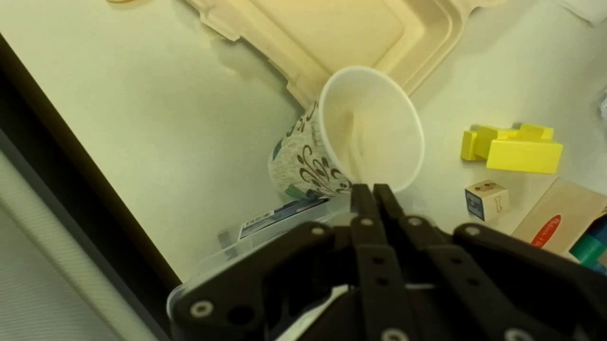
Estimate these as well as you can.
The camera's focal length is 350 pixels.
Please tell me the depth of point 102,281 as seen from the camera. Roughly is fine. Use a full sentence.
The distance from the camera to point 102,281 comes out to 36cm.
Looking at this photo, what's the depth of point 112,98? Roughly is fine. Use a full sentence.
The camera sees point 112,98 at a depth of 29cm.
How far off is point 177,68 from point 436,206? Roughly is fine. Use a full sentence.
Point 177,68 lies at a distance from point 436,206 of about 30cm.
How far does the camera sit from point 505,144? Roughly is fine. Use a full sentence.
Looking through the camera, point 505,144 is about 32cm away.
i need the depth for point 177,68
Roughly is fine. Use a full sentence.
Looking through the camera, point 177,68 is about 30cm away.
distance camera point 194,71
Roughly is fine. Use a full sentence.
The distance from the camera to point 194,71 comes out to 30cm.
